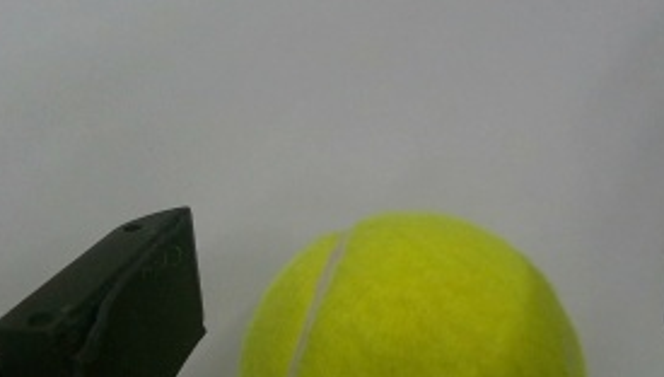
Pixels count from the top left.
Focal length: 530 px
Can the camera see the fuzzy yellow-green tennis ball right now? yes
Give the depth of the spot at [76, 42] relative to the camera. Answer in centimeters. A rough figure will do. 17 cm
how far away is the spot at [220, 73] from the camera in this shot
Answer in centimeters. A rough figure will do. 18 cm
